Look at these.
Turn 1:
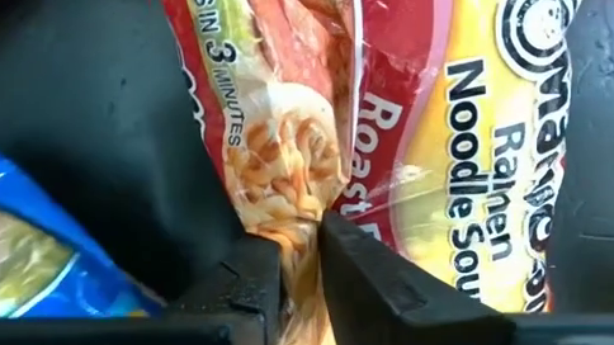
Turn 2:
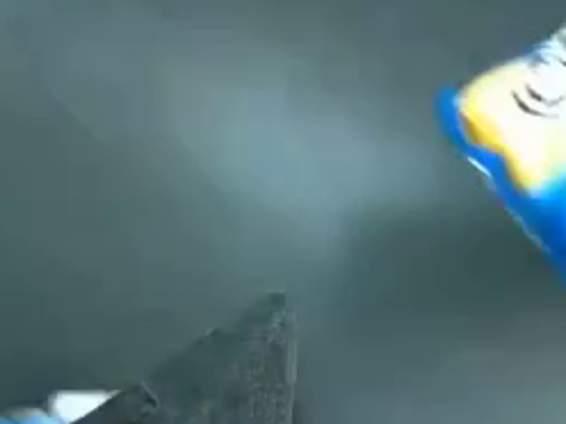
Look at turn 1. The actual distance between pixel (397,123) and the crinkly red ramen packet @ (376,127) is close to 0.005 m.
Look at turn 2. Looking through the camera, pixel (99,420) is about 0.072 m away.
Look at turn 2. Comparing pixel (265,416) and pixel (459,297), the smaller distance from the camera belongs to pixel (265,416).
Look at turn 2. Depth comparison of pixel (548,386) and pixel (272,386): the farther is pixel (548,386).
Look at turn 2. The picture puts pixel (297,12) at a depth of 0.211 m.
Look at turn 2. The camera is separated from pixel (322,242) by 0.210 m.
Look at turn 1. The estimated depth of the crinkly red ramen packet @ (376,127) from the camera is 0.103 m.
